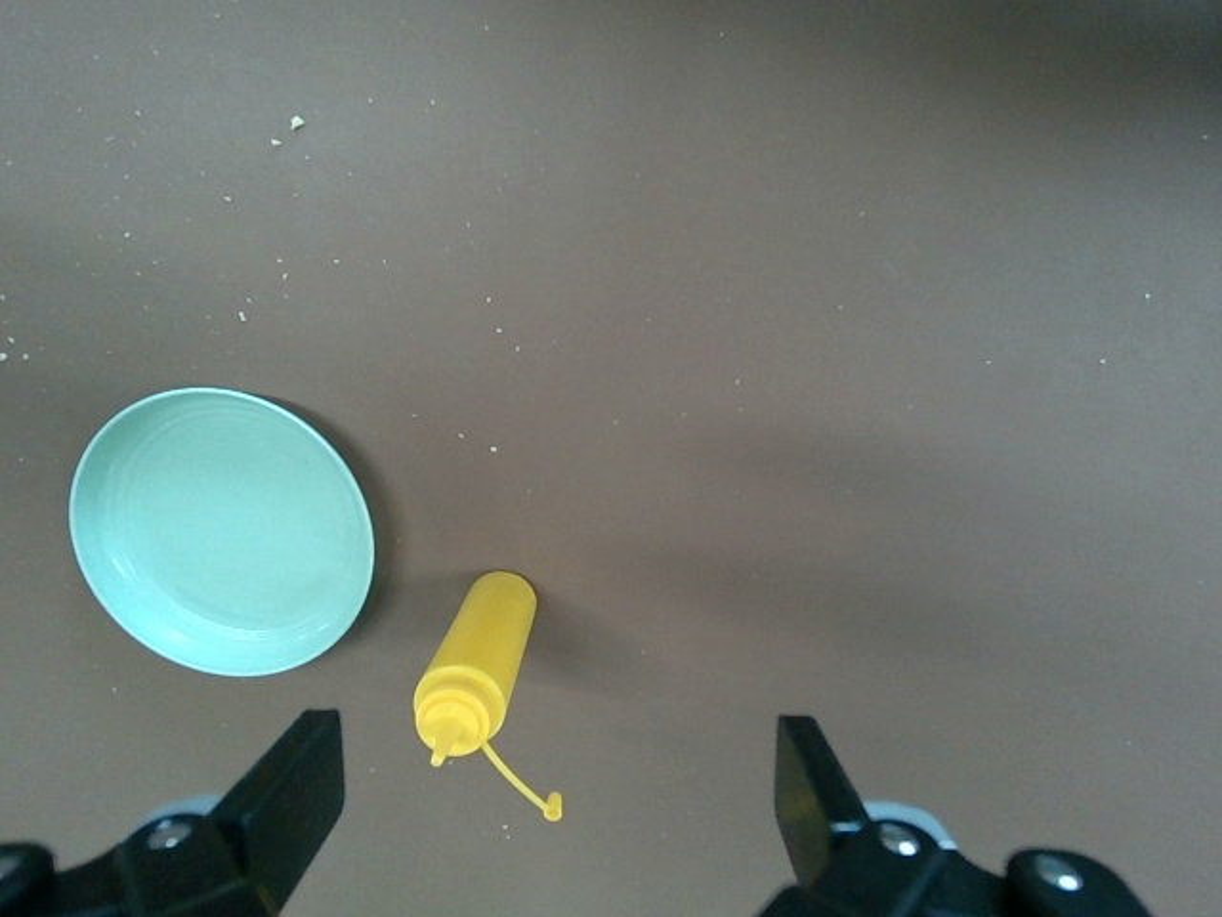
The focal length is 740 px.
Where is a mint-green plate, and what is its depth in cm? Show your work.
Position in the image: (222, 533)
Endpoints: (81, 462), (363, 603)
Size in pixels = sqrt((363 - 81)**2 + (603 - 462)**2) = 315 px
Physical size ~ 19.8 cm
Depth = focal length * physical size / size in pixels = 740 * 19.8 / 315 = 46.5 cm
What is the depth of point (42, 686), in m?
0.537
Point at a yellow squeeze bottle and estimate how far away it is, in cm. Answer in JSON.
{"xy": [464, 692], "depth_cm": 35.8}
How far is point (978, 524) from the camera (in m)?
0.482
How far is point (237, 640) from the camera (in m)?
0.509
